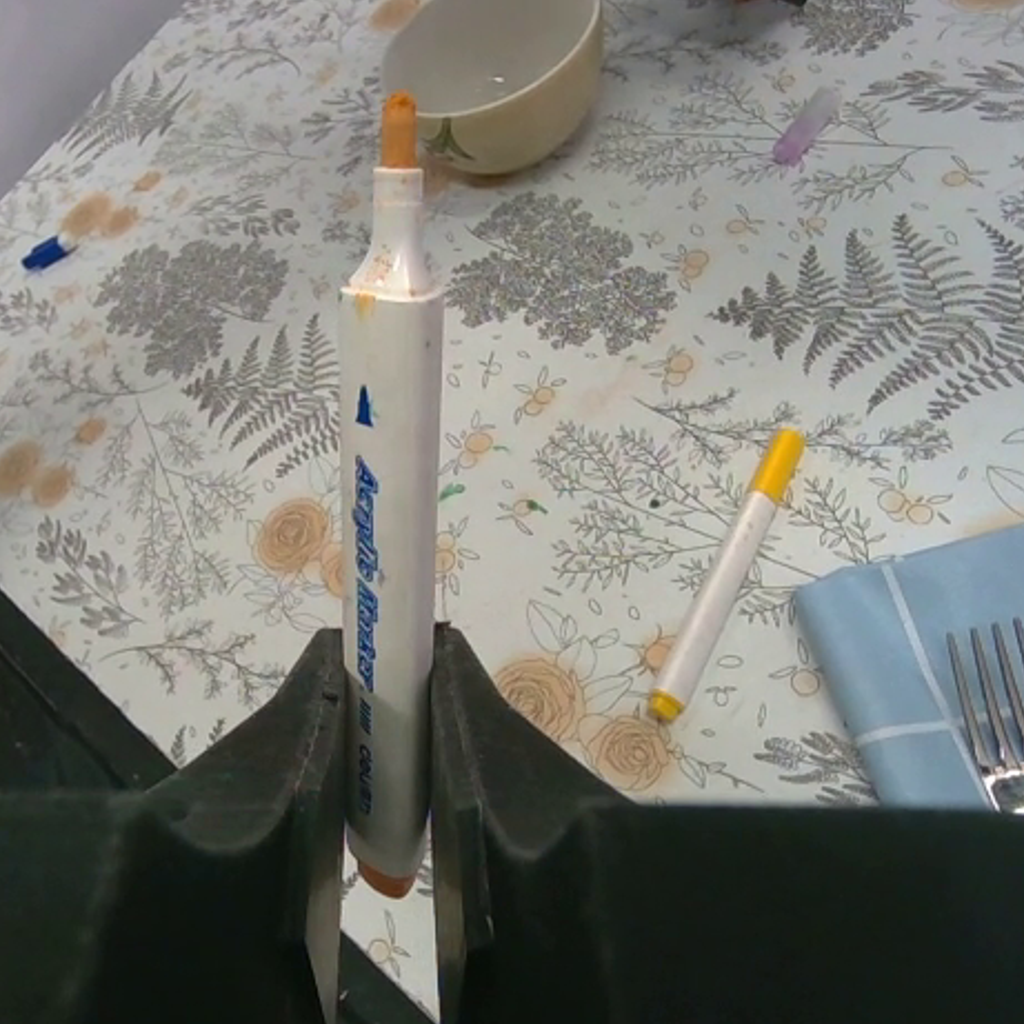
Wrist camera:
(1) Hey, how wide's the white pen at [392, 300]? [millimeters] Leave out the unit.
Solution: 12
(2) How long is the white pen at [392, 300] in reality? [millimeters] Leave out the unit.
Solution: 108
